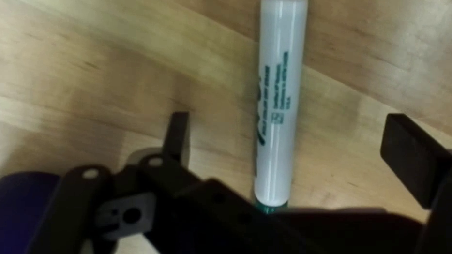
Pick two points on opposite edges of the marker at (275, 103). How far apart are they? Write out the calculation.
True span ~ 1.7 cm
Edges: (257, 102), (298, 105)
Span in pixels = sqrt((298 - 257)**2 + (105 - 102)**2) = 41 px
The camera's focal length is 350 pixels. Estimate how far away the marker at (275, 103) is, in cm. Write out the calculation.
Distance from the camera = focal length * true span / span in pixels = 350 * 1.7 / 41 = 14.5 cm
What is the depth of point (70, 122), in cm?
16.1
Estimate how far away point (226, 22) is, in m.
0.153
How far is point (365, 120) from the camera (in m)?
0.173
